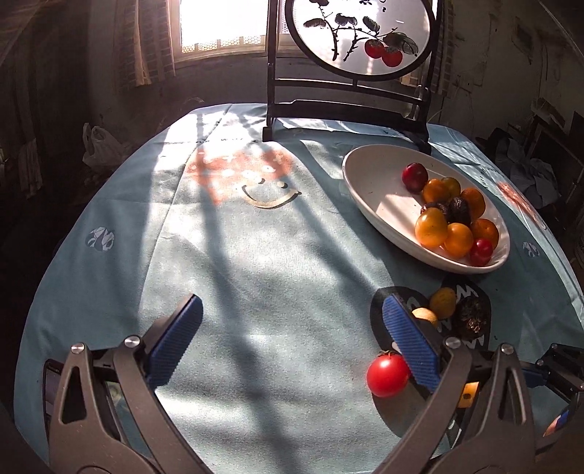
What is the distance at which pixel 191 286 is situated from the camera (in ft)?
0.571

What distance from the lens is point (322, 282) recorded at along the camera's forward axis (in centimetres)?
18.7

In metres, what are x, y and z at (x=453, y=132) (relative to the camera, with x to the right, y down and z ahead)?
(0.534, -0.325, 0.545)

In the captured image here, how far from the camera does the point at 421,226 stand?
0.199 m

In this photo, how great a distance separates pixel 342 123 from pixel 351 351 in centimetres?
50.2

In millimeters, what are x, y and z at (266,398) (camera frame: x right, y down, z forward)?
(-17, 113, 119)

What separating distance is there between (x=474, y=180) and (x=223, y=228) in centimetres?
47.1

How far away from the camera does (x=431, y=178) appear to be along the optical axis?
31.5 centimetres

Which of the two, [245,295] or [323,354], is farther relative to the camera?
[245,295]

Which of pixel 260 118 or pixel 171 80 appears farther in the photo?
pixel 171 80

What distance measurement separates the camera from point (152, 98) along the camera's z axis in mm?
854

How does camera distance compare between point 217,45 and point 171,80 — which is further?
point 171,80

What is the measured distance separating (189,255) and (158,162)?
202 mm

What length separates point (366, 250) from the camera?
0.211 metres

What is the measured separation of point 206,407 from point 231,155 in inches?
12.53

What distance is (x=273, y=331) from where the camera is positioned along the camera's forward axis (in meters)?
0.156

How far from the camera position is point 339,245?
21.5 centimetres
